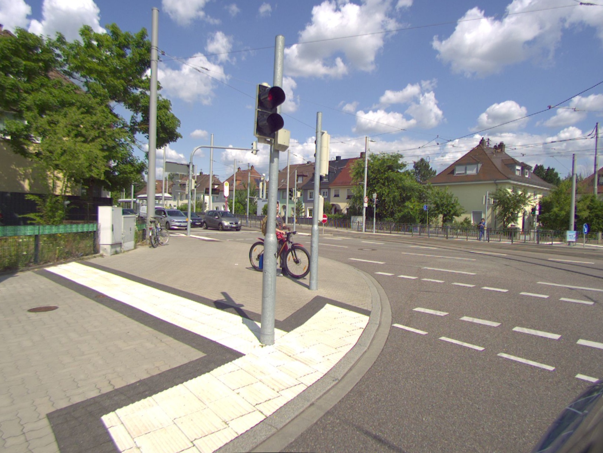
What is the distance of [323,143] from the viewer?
25.3 feet

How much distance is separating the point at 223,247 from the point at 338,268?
5788 mm

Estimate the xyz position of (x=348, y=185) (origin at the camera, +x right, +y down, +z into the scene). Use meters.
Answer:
(7.00, -6.04, 57.40)

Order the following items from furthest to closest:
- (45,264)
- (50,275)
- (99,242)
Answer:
(99,242), (45,264), (50,275)

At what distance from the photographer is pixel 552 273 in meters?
10.6

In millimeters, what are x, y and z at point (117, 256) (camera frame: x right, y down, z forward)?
(-5214, 828, 10300)

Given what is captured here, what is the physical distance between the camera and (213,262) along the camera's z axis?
10.4m

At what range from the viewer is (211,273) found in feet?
28.1

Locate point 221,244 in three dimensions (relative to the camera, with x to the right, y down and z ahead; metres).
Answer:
(-3.56, 0.74, 16.32)

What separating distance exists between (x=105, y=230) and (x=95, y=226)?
0.37 metres

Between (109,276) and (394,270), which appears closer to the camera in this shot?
(109,276)

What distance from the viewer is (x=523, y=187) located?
1753 inches

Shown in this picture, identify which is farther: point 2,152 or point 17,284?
point 2,152

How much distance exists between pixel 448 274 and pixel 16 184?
61.6ft

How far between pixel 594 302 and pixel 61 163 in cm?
1290

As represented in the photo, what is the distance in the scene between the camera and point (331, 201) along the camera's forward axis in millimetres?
60444

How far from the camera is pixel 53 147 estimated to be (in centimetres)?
930

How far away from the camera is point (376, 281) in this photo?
9.09 metres

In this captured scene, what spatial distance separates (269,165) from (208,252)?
350 inches

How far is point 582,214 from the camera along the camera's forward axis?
130ft

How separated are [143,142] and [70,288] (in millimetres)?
11512

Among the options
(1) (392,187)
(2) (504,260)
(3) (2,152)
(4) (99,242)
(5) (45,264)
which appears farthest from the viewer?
(1) (392,187)
